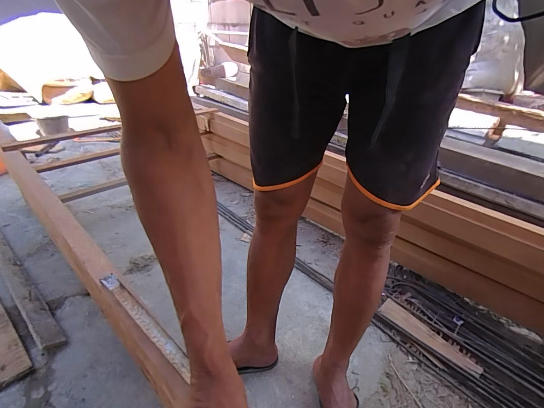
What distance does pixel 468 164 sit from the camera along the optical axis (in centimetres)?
106.5

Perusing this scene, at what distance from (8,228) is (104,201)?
0.356 meters

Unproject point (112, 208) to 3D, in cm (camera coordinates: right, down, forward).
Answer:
(-73.0, 2.1, 145.0)

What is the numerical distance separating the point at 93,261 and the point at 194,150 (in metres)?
0.414

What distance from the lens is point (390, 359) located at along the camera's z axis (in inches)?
33.02

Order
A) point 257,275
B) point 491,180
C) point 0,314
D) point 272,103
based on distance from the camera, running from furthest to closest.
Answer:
point 491,180
point 0,314
point 257,275
point 272,103

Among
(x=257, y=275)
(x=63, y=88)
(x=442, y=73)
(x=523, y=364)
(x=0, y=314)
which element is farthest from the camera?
(x=63, y=88)

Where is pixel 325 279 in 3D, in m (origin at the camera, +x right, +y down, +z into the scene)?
(0.196, 0.272, 1.095)

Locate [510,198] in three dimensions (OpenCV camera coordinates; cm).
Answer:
(79.4, -1.7, 97.8)

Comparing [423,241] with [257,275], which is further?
[423,241]

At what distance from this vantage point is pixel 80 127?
226.7 cm

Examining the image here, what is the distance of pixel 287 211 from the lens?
65.3 cm

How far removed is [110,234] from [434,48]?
1288 millimetres

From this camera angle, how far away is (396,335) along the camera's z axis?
0.904 meters

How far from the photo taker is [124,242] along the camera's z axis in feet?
4.055

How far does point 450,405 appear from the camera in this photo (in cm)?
75.3

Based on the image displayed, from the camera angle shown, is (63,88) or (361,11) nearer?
(361,11)

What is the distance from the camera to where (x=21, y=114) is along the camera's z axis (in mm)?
2074

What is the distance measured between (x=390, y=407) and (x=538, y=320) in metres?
0.543

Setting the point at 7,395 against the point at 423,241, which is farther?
the point at 423,241

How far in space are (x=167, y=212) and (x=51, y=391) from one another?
0.732 m

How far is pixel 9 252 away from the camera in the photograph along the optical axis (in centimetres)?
114.2

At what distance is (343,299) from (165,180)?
1.623ft
